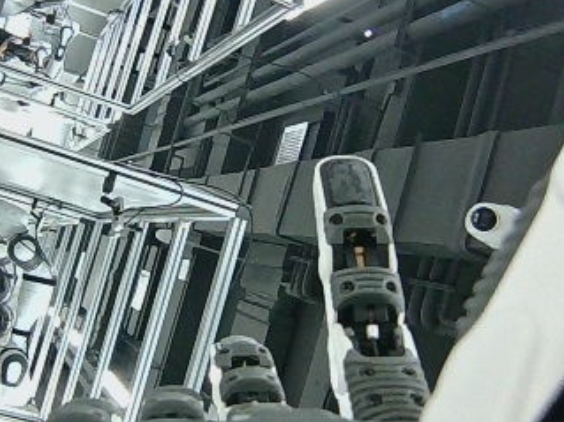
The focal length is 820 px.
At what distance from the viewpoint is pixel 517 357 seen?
0.286 ft

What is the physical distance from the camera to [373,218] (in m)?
0.25

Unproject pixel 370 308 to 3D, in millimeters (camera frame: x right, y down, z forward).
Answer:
(22, 25, 215)

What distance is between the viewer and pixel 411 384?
7.62 inches

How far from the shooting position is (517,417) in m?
0.08

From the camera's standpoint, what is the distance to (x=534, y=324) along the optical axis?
8.8 centimetres

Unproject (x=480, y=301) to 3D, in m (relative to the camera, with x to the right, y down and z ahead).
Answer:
(0.023, 0.011, 0.100)

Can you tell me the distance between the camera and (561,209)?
95mm

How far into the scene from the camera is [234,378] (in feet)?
0.73

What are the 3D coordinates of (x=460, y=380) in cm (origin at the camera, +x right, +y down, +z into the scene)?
(1.9, 1.8, 9.1)

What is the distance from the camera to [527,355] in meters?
0.09

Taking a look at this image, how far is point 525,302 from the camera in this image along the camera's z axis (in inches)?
3.56
